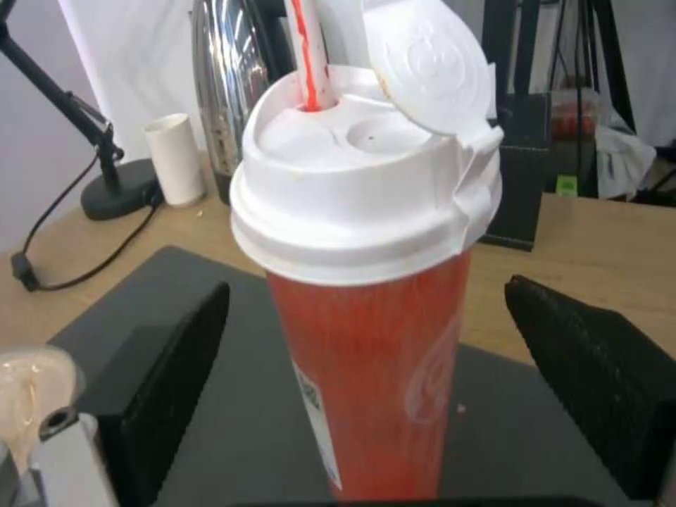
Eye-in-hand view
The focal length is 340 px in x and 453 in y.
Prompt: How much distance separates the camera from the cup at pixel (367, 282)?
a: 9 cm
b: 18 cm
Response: a

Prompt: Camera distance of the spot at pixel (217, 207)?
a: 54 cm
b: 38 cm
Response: a

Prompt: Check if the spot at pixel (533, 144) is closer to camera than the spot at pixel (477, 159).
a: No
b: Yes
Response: a

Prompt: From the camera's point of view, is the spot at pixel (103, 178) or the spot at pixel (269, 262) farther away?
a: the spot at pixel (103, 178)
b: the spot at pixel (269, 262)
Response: a

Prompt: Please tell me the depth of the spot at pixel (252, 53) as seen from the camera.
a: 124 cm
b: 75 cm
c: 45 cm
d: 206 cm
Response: c

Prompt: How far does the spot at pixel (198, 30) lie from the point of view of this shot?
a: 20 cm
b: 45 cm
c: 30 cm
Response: b

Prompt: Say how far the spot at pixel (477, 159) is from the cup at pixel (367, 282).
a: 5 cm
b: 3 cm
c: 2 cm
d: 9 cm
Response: b

